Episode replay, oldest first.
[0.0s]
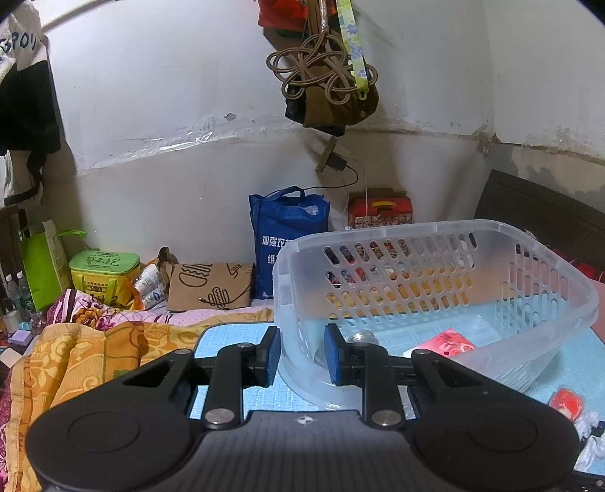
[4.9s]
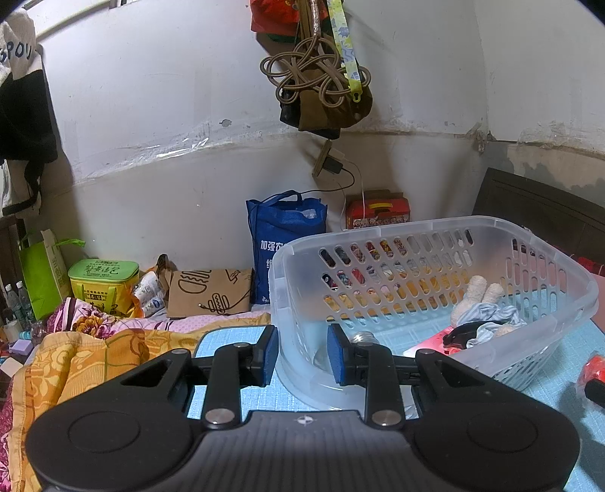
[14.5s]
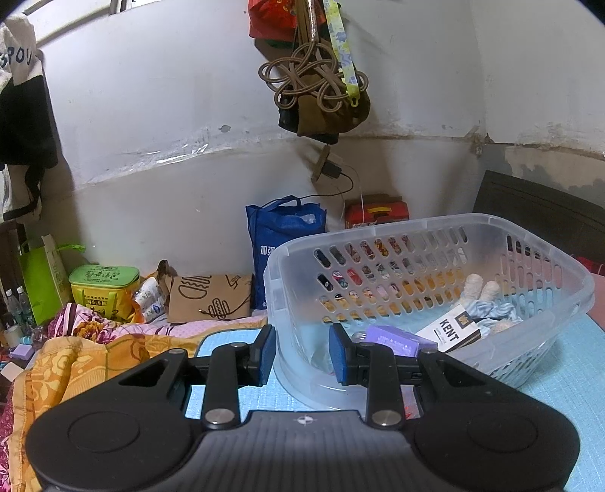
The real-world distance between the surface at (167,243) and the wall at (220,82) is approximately 60 centimeters.
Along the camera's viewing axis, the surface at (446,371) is 8 centimeters out.
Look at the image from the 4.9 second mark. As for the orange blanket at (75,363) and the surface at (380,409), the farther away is the orange blanket at (75,363).
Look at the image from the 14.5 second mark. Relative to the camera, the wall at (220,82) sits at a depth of 77 centimeters.
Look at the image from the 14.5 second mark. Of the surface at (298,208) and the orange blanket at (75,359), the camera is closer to the orange blanket at (75,359).
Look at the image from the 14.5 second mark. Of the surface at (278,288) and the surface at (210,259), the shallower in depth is the surface at (278,288).
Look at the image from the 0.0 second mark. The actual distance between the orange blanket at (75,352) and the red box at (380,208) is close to 115 centimeters.
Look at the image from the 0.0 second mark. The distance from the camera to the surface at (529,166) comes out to 86 centimeters.
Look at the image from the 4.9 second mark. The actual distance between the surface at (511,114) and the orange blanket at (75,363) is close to 186 centimeters.
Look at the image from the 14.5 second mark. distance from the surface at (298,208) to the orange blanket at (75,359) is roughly 88 centimeters
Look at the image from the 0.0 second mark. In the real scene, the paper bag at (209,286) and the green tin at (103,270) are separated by 40 centimeters, point to point.
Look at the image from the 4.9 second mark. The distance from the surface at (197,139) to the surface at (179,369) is 94 centimeters.
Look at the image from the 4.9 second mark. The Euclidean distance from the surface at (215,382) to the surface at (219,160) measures 93 centimeters.
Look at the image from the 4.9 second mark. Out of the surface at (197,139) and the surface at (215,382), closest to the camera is the surface at (215,382).
